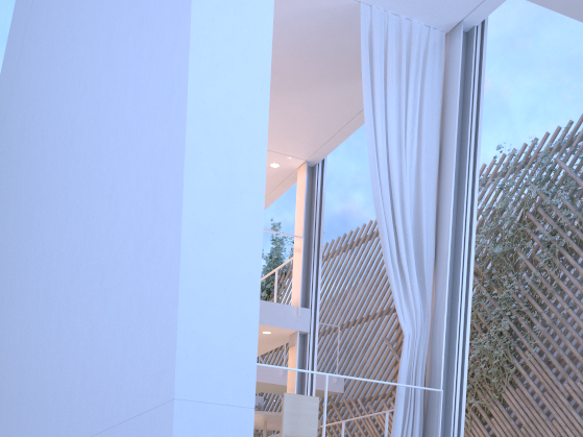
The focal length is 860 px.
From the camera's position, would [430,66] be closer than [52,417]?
No

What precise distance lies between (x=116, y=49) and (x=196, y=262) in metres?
1.15

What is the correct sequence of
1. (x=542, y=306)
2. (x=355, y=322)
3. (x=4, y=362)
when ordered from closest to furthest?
(x=4, y=362), (x=542, y=306), (x=355, y=322)

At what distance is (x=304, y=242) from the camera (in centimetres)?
656

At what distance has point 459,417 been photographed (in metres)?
4.44

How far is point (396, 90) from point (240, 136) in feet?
9.49

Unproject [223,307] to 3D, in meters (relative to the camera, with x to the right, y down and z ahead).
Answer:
(-0.15, 0.19, 2.02)

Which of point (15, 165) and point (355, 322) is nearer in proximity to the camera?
point (15, 165)

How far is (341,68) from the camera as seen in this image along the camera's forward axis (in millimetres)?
5538

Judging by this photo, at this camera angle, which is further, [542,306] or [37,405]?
[542,306]

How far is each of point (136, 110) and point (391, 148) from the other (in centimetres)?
236

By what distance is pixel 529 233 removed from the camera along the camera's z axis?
6777 millimetres

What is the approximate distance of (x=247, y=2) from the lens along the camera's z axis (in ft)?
7.44

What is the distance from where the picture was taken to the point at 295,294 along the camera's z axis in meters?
6.42

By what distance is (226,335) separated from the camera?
201cm

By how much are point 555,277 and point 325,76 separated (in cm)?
217

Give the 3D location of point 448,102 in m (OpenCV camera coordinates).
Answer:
(0.81, -0.54, 5.00)

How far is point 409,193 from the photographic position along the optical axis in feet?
15.9

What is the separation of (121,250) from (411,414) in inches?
90.3

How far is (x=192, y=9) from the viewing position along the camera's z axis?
2202 millimetres

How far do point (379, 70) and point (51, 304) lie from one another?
209 cm

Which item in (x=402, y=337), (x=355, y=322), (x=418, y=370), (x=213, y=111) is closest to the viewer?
(x=213, y=111)

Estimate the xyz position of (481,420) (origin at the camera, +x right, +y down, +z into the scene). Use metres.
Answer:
(1.51, 1.50, 6.79)
